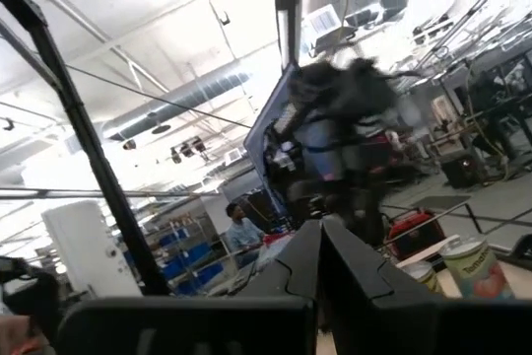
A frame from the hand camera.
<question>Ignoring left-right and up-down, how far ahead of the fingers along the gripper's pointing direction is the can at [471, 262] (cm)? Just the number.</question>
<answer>28.3</answer>
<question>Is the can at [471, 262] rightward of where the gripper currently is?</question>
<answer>yes</answer>
